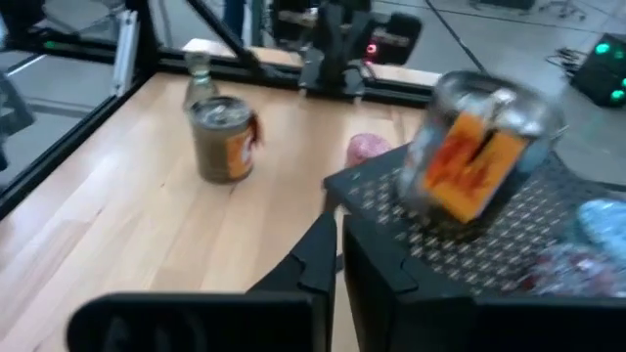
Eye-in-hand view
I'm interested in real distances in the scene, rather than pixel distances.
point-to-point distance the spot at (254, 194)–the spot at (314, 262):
14.0 in
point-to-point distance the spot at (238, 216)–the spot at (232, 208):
0.6 in
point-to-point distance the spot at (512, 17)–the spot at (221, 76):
185.7 in
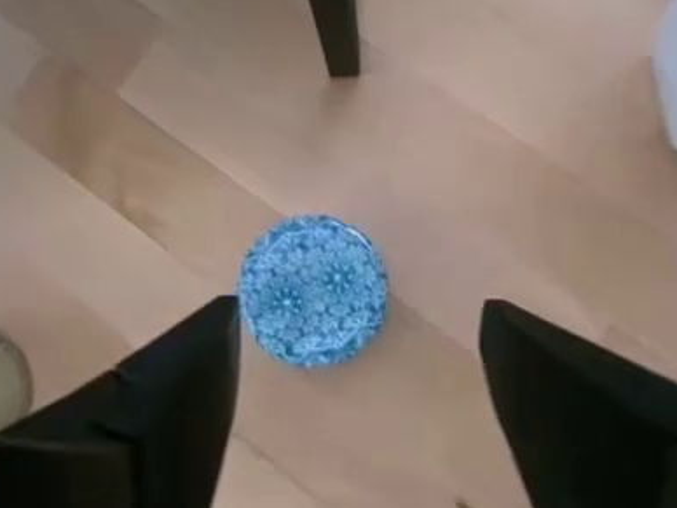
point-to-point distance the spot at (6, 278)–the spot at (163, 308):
3.4 in
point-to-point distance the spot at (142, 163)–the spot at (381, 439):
7.0 in
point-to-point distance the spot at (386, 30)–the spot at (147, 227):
6.1 in
